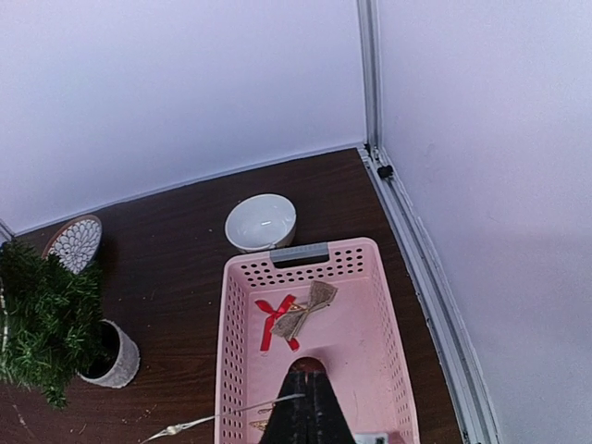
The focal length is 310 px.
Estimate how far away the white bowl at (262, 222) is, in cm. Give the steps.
True span ~ 11.7 cm
Edge pixels: (224, 228), (295, 216)
Span in pixels = sqrt((295 - 224)**2 + (228 - 216)**2) = 72 px
Depth = focal length * true span / span in pixels = 310 * 11.7 / 72 = 50.4 cm
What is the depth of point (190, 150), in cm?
68.2
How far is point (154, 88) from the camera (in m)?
0.558
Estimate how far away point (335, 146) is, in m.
0.725
